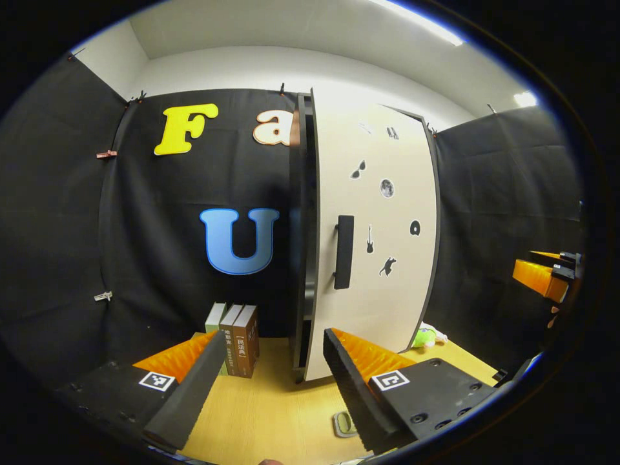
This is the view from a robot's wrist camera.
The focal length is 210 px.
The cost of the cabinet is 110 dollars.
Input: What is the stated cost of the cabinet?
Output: The stated cost of the cabinet is 110 dollars.
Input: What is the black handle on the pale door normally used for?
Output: Opening and closing the door
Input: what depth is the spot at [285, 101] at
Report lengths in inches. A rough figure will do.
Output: 34
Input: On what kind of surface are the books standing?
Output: The books are standing on a light wooden surface.
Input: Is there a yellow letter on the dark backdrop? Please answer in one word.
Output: Yes
